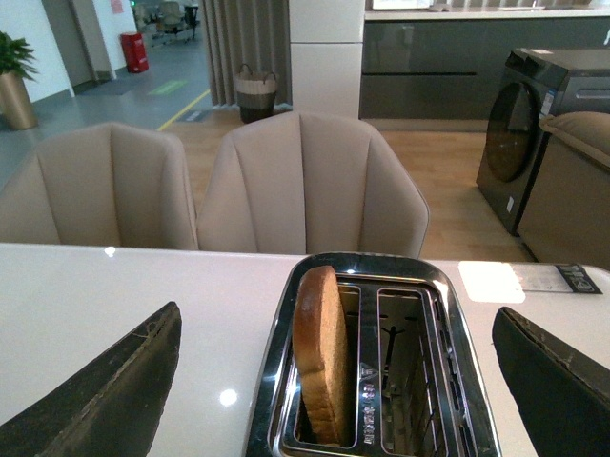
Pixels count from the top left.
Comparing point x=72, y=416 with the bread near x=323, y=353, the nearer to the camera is point x=72, y=416.
